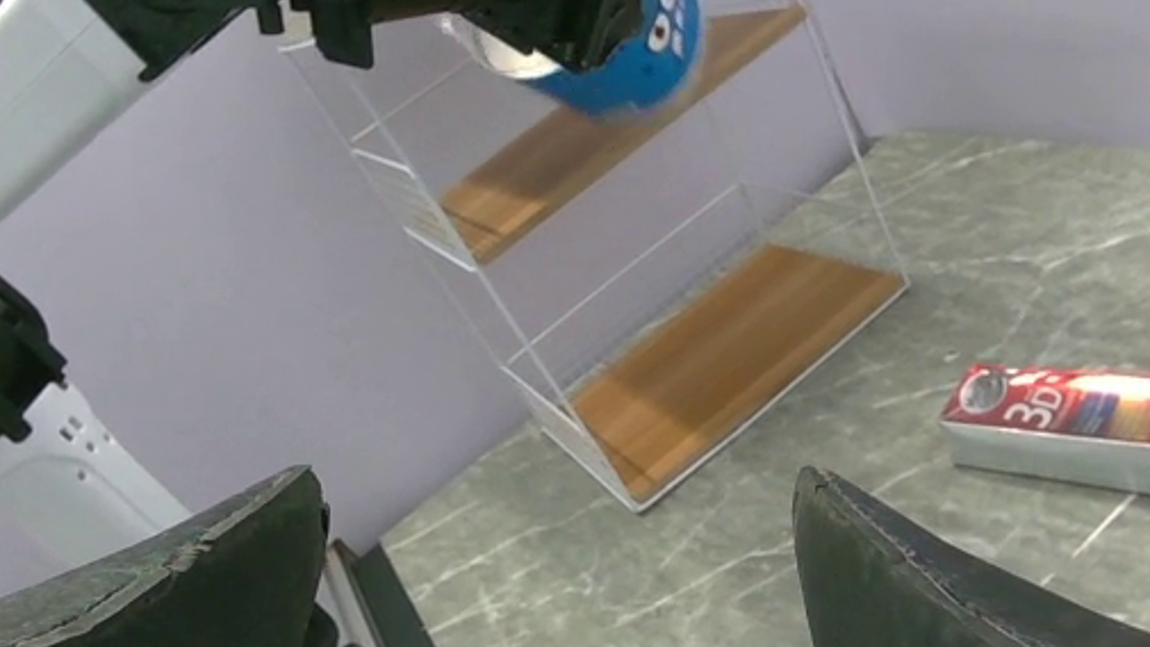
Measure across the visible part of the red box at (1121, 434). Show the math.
True size ≈ 6.6 cm
Edge pixels: (1118, 489), (1126, 375)
Size in the image = √((1126 - 1118)² + (489 - 375)²) = 114 px
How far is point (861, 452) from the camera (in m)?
0.632
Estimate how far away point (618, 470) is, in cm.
70.5
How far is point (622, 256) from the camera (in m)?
0.916
